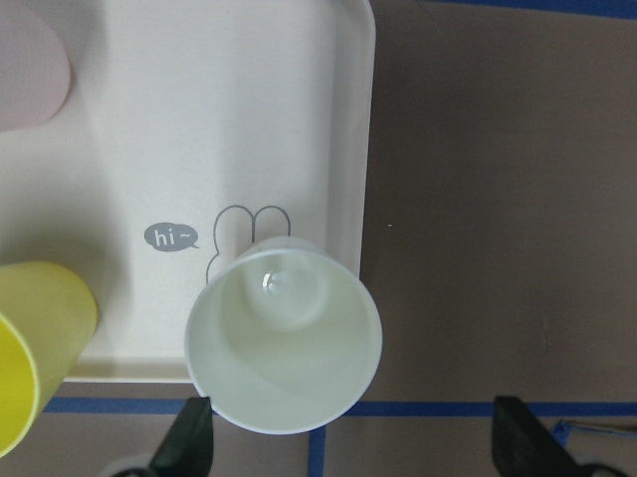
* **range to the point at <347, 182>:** 0.253 metres
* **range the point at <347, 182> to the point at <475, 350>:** 0.130 metres
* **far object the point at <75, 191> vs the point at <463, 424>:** the point at <463, 424>
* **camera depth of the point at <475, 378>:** 0.285 metres
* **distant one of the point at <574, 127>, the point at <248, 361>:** the point at <574, 127>
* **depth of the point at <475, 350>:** 0.282 metres
